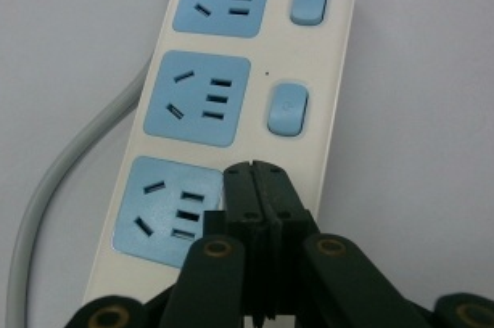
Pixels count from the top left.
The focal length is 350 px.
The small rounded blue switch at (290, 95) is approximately 1 centimeter in width.
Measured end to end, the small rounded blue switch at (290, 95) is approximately 2 centimeters.
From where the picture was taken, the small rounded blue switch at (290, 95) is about 12 centimeters away.
